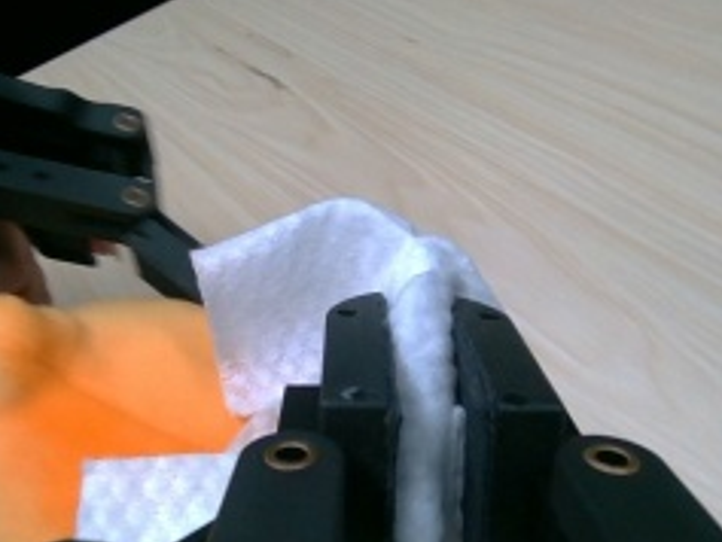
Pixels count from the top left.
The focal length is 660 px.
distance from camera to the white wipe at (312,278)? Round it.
Roughly 13 cm
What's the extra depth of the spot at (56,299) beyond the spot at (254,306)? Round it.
Roughly 18 cm
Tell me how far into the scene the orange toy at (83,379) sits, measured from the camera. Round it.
Roughly 13 cm
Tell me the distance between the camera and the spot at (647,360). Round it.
Roughly 23 cm
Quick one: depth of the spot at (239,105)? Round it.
Roughly 40 cm
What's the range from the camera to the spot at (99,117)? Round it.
Roughly 17 cm
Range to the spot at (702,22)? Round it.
Roughly 36 cm
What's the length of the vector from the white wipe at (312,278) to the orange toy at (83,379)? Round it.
Roughly 5 cm
